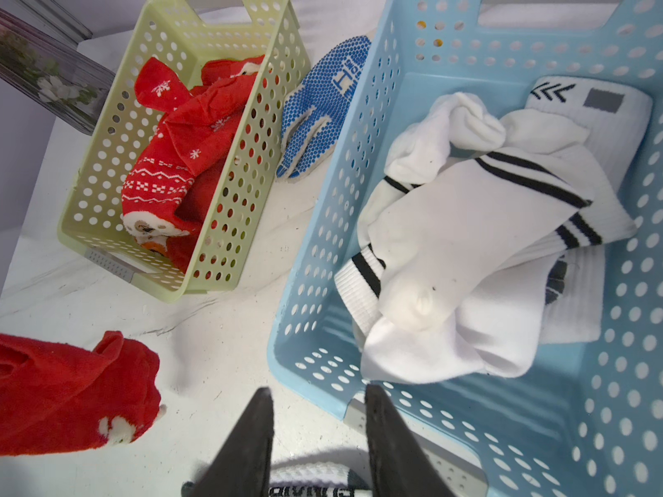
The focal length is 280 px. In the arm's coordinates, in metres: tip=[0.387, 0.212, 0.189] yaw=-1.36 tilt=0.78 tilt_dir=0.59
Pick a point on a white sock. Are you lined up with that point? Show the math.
White sock: at (458, 121)
Going straight down, the gripper lands at: (373, 358)
Gap right in the picture ≈ 0.073 m
Gap up in the picture ≈ 0.168 m
Picture right, in the arm's axes = (cos(yaw), sin(yaw)) = (cos(-1.36), sin(-1.36)) = (0.209, -0.978)
Picture up, in the arm's axes = (-sin(yaw), cos(yaw)) = (0.978, 0.209)
Move = gap right · picture right + gap up · picture up = 0.073 · (0.209, -0.978) + 0.168 · (0.978, 0.209) = (0.180, -0.036) m
New position = tip + move = (0.387, 0.212) + (0.180, -0.036) = (0.567, 0.176) m
Distance to move = √(0.180² + (-0.036)²) = 0.184 m
Lined up (within 0.02 m)? 0.184 ≥ 0.02, so no
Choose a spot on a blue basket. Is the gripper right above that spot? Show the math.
Blue basket: at (590, 427)
Going straight down, the gripper lands at: (373, 358)
Gap right in the picture ≈ 0.130 m
Gap up in the picture ≈ -0.034 m
Picture right, in the arm's axes = (cos(yaw), sin(yaw)) = (cos(-1.36), sin(-1.36)) = (0.209, -0.978)
Picture up, in the arm's axes = (-sin(yaw), cos(yaw)) = (0.978, 0.209)
Move = gap right · picture right + gap up · picture up = 0.130 · (0.209, -0.978) + (-0.034) · (0.978, 0.209) = (-0.006, -0.134) m
New position = tip + move = (0.387, 0.212) + (-0.006, -0.134) = (0.381, 0.078) m
Distance to move = √((-0.006)² + (-0.134)²) = 0.134 m
Lined up (within 0.02 m)? 0.134 ≥ 0.02, so no
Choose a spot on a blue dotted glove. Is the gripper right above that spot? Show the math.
Blue dotted glove: at (317, 104)
Going straight down, the gripper lands at: (373, 358)
Gap right in the picture ≈ -0.058 m
Gap up in the picture ≈ 0.242 m
Picture right, in the arm's axes = (cos(yaw), sin(yaw)) = (cos(-1.36), sin(-1.36)) = (0.209, -0.978)
Picture up, in the arm's axes = (-sin(yaw), cos(yaw)) = (0.978, 0.209)
Move = gap right · picture right + gap up · picture up = -0.058 · (0.209, -0.978) + 0.242 · (0.978, 0.209) = (0.225, 0.107) m
New position = tip + move = (0.387, 0.212) + (0.225, 0.107) = (0.612, 0.319) m
Distance to move = √(0.225² + 0.107²) = 0.249 m
Lined up (within 0.02 m)? 0.249 ≥ 0.02, so no
